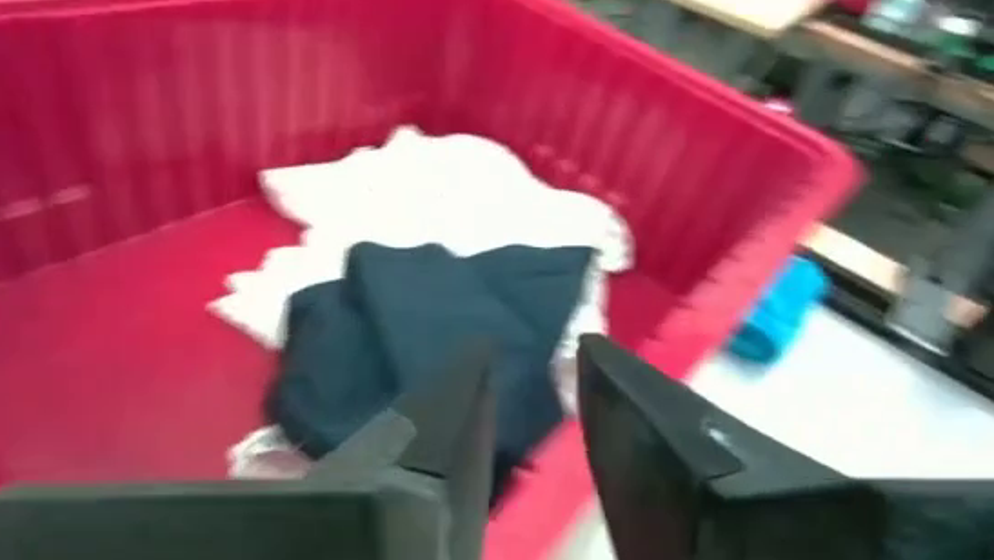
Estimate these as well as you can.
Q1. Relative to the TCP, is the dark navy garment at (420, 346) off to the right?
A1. No

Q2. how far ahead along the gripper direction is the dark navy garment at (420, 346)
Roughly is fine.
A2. 0.25 meters

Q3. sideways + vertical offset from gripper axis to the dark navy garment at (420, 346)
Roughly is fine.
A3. 0.05 meters to the left; 0.13 meters down

